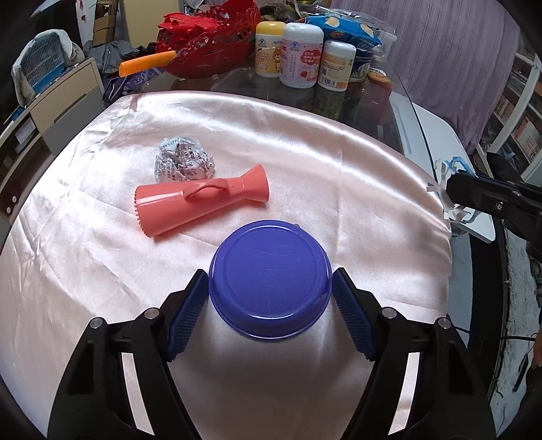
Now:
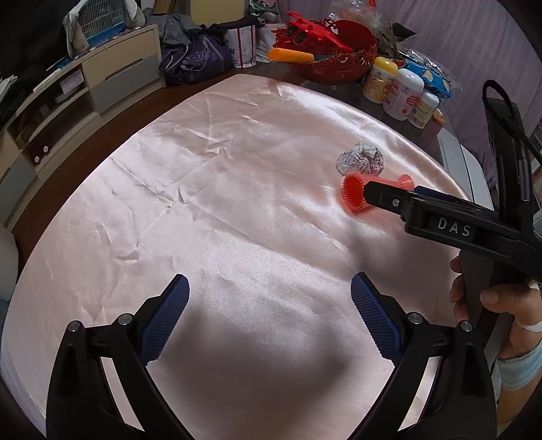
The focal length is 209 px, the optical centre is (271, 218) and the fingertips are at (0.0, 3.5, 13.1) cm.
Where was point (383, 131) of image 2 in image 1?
[242, 107]
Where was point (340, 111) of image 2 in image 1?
[190, 103]
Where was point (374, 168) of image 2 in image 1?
[187, 168]
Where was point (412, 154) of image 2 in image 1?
[293, 126]
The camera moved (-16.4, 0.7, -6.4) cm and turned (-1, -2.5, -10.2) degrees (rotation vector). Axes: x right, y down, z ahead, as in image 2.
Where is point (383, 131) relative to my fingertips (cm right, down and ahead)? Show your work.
Match in image 1: (242, 107)
Lens distortion: too large to triangulate
Depth by eye ≈ 25.7 cm
Right of the camera ≈ 16.5 cm
Down from the camera ≈ -12.8 cm
Offset = (right, down, depth) − fingertips = (16.5, -12.8, 25.7) − (0.0, 3.5, 13.1) = (16.5, -16.3, 12.6) cm
Would the fingertips close on that exact spot? no
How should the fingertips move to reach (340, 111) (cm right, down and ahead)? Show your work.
Match in image 1: (190, 103)
Lens distortion: too large to triangulate
Depth by eye ≈ 27.1 cm
Right of the camera ≈ 10.3 cm
Down from the camera ≈ -16.0 cm
Offset = (right, down, depth) − fingertips = (10.3, -16.0, 27.1) − (0.0, 3.5, 13.1) = (10.3, -19.5, 14.0) cm
Would the fingertips close on that exact spot? no
